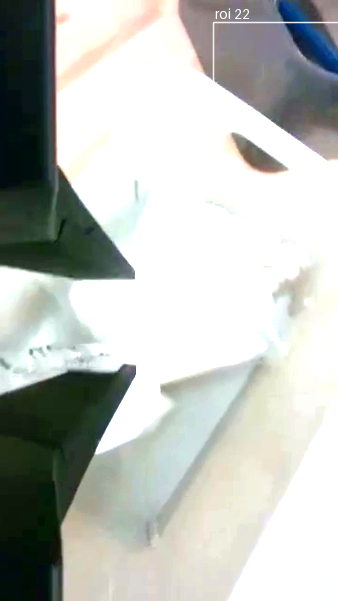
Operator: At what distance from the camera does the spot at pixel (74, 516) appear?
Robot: 0.147 m
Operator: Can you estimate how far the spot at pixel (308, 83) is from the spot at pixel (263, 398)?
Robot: 0.154 m
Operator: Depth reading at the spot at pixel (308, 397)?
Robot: 0.117 m
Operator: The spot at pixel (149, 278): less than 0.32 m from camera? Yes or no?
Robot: yes
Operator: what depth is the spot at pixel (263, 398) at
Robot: 0.144 m
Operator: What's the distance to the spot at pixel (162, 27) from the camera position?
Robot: 0.244 m
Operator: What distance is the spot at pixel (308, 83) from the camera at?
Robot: 0.147 m
